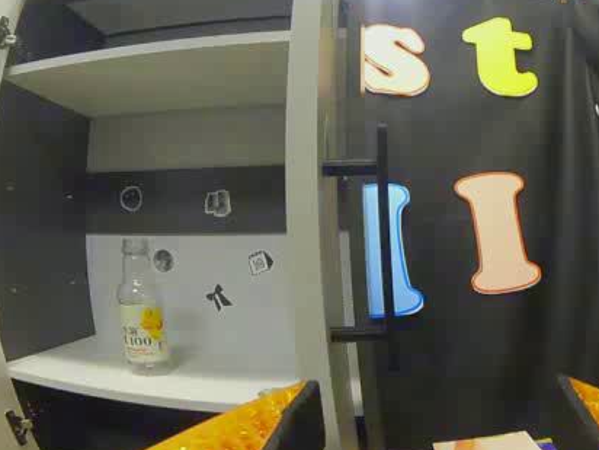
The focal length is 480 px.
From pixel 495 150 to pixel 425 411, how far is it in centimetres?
67.0

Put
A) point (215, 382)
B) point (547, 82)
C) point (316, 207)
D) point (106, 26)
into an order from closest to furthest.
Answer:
point (316, 207) < point (215, 382) < point (106, 26) < point (547, 82)

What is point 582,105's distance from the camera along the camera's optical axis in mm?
943

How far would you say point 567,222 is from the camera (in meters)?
0.91

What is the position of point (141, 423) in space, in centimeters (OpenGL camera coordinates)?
(-32.8, -42.1, -77.8)

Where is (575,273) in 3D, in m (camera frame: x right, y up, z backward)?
(0.598, -0.133, -0.888)

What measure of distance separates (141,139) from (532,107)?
88.4 cm

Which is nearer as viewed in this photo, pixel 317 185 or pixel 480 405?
pixel 317 185

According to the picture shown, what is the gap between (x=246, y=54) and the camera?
1.926ft

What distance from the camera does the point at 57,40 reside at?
658 millimetres

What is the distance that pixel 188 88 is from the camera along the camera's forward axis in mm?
709

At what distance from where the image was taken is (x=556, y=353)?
0.88 metres

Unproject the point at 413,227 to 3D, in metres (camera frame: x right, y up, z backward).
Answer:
(0.231, -0.008, -0.922)

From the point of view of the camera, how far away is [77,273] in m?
0.79

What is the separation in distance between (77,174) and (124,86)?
22.4 cm

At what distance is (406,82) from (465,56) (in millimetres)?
190

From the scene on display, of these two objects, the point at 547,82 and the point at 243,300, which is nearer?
the point at 243,300

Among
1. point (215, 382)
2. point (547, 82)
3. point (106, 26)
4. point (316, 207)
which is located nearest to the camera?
point (316, 207)

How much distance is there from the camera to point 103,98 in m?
0.72

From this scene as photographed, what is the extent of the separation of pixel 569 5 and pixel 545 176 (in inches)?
24.06

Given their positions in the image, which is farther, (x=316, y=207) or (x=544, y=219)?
(x=544, y=219)

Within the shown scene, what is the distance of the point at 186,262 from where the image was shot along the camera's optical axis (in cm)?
80.7

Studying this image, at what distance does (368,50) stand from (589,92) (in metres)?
0.57
